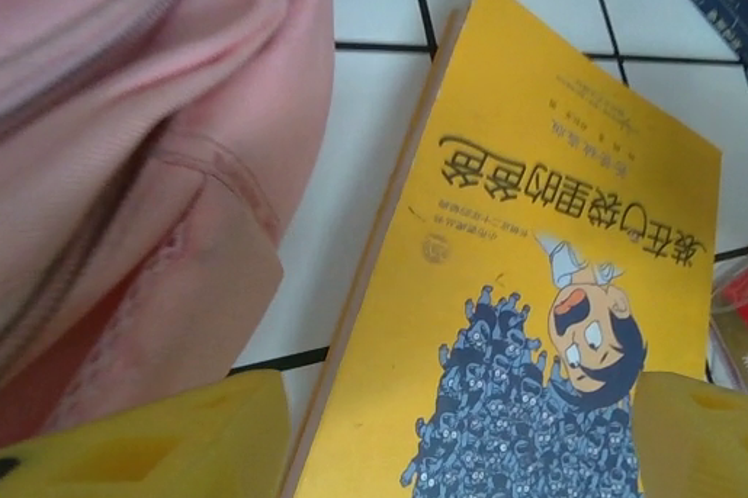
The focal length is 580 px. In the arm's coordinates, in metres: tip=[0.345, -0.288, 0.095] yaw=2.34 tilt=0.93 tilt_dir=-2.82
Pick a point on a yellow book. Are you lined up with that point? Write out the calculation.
Yellow book: pixel (543, 272)
Spot straight below the gripper: (325, 396)
Offset right in the picture ≈ 0.074 m
Offset up in the picture ≈ 0.041 m
Picture right, in the arm's axes = (cos(yaw), sin(yaw)) = (cos(2.34), sin(2.34)) = (-0.696, 0.718)
Picture up, in the arm's axes = (-sin(yaw), cos(yaw)) = (-0.718, -0.696)
Move = offset right · picture right + offset up · picture up = 0.074 · (-0.696, 0.718) + 0.041 · (-0.718, -0.696) = (-0.081, 0.025) m
New position = tip + move = (0.345, -0.288) + (-0.081, 0.025) = (0.264, -0.263) m
Distance to move = √((-0.081)² + 0.025²) = 0.085 m
Lined up (within 0.02 m)? 0.085 ≥ 0.02, so no
